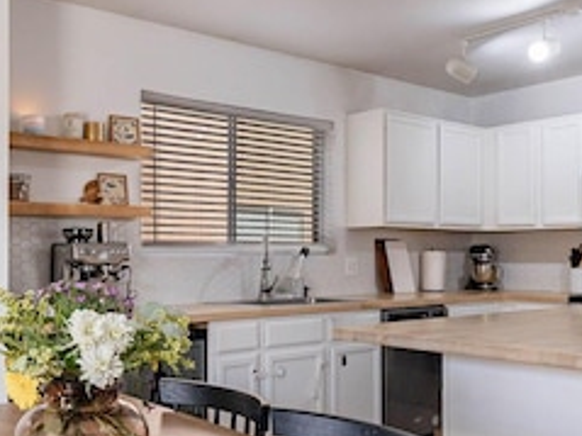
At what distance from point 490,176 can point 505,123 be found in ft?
1.97

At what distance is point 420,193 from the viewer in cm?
525

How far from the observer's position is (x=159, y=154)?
13.9 feet

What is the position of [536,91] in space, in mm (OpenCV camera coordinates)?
(1879, -971, 5912)

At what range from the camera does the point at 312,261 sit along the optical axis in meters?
5.01

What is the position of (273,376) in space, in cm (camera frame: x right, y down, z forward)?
(-11, 88, 393)

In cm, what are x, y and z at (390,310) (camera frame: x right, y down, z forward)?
(61, 60, 464)

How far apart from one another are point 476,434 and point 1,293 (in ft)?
6.15

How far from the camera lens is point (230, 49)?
15.0 ft

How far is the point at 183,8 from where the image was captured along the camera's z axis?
12.8 feet

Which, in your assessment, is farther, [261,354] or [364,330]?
[261,354]

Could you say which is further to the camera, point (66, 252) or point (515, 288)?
point (515, 288)

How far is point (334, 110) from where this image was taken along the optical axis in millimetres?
5211

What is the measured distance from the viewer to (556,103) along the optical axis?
5767 millimetres

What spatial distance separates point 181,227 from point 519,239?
9.85 ft

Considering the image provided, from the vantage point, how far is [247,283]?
462cm

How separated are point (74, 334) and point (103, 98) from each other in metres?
2.95

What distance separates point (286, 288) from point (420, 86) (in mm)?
2177

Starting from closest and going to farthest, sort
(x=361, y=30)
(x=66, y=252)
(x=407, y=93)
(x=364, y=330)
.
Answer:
(x=364, y=330) → (x=66, y=252) → (x=361, y=30) → (x=407, y=93)

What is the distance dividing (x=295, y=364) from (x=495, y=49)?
2442mm

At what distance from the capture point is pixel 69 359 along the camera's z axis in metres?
1.19

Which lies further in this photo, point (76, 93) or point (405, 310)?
point (405, 310)

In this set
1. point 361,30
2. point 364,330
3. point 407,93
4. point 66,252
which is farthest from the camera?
point 407,93
